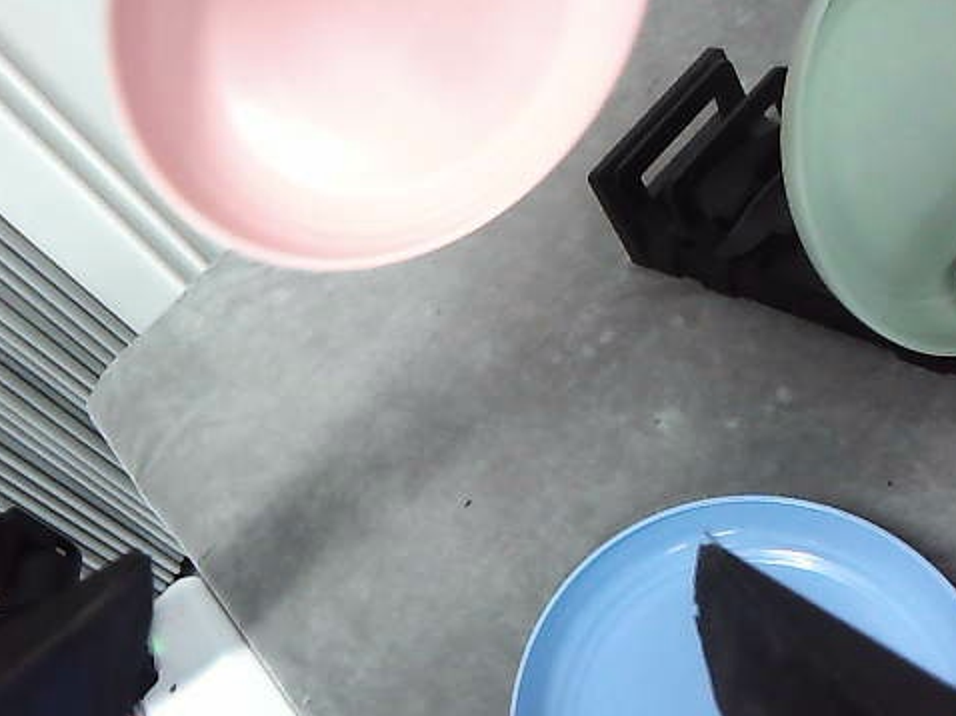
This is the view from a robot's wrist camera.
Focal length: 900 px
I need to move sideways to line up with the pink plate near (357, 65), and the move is 2.5 centimetres left.
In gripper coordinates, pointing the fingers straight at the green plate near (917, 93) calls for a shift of 21.6 centimetres right and 3.8 centimetres up.
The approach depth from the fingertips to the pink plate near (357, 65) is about 24.3 centimetres.
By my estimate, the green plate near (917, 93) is 39.8 centimetres from the camera.
